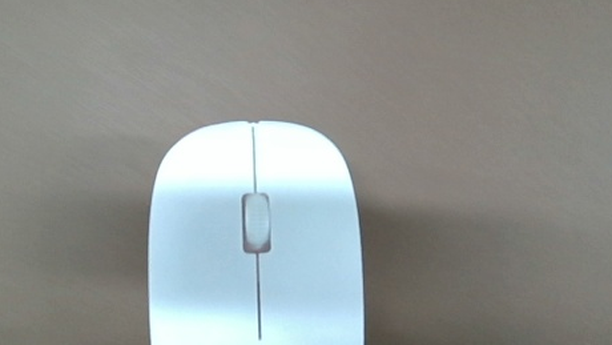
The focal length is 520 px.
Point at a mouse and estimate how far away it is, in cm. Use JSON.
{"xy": [256, 277], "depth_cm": 12.9}
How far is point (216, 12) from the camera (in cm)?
18.7
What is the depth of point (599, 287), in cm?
21.2
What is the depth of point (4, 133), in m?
0.183
